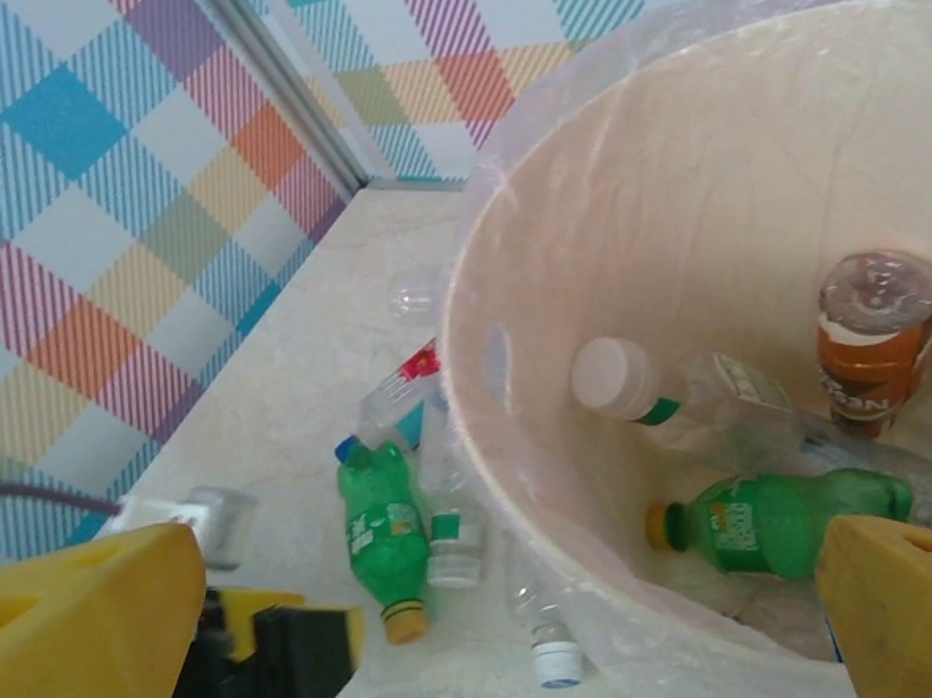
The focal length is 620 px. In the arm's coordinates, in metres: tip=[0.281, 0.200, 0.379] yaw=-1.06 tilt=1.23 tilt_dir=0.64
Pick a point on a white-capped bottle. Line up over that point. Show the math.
White-capped bottle: at (532, 606)
Spot straight below the gripper: (627, 681)
Error right in the image ≈ -0.105 m
Error up in the image ≈ 0.105 m
Image right, in the arm's axes = (cos(yaw), sin(yaw)) = (cos(-1.06), sin(-1.06)) = (0.489, -0.872)
Image up, in the arm's axes = (-sin(yaw), cos(yaw)) = (0.872, 0.489)
Move = error right · image right + error up · image up = -0.105 · (0.489, -0.872) + 0.105 · (0.872, 0.489) = (0.040, 0.143) m
New position = tip + move = (0.281, 0.200) + (0.040, 0.143) = (0.321, 0.343) m
Length of the move = √(0.040² + 0.143²) = 0.148 m
Lined up already (within 0.02 m)? 0.148 ≥ 0.02, so no
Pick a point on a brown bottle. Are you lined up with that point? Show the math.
Brown bottle: at (880, 298)
Spot straight below the gripper: (627, 681)
Error right in the image ≈ 0.133 m
Error up in the image ≈ 0.187 m
Image right, in the arm's axes = (cos(yaw), sin(yaw)) = (cos(-1.06), sin(-1.06)) = (0.489, -0.872)
Image up, in the arm's axes = (-sin(yaw), cos(yaw)) = (0.872, 0.489)
Move = error right · image right + error up · image up = 0.133 · (0.489, -0.872) + 0.187 · (0.872, 0.489) = (0.228, -0.025) m
New position = tip + move = (0.281, 0.200) + (0.228, -0.025) = (0.509, 0.175) m
Length of the move = √(0.228² + (-0.025)²) = 0.229 m
Lined up (within 0.02 m)? 0.229 ≥ 0.02, so no
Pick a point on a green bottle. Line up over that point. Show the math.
Green bottle: at (765, 523)
Spot straight below the gripper: (627, 681)
Error right in the image ≈ 0.051 m
Error up in the image ≈ 0.119 m
Image right, in the arm's axes = (cos(yaw), sin(yaw)) = (cos(-1.06), sin(-1.06)) = (0.489, -0.872)
Image up, in the arm's axes = (-sin(yaw), cos(yaw)) = (0.872, 0.489)
Move = error right · image right + error up · image up = 0.051 · (0.489, -0.872) + 0.119 · (0.872, 0.489) = (0.129, 0.014) m
New position = tip + move = (0.281, 0.200) + (0.129, 0.014) = (0.410, 0.214) m
Length of the move = √(0.129² + 0.014²) = 0.130 m
Lined up already (within 0.02 m)? 0.130 ≥ 0.02, so no
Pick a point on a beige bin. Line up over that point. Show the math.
Beige bin: at (673, 214)
Spot straight below the gripper: (627, 681)
Error right in the image ≈ 0.045 m
Error up in the image ≈ 0.235 m
Image right, in the arm's axes = (cos(yaw), sin(yaw)) = (cos(-1.06), sin(-1.06)) = (0.489, -0.872)
Image up, in the arm's axes = (-sin(yaw), cos(yaw)) = (0.872, 0.489)
Move = error right · image right + error up · image up = 0.045 · (0.489, -0.872) + 0.235 · (0.872, 0.489) = (0.227, 0.076) m
New position = tip + move = (0.281, 0.200) + (0.227, 0.076) = (0.508, 0.276) m
Length of the move = √(0.227² + 0.076²) = 0.239 m
Lined up already (within 0.02 m)? 0.239 ≥ 0.02, so no
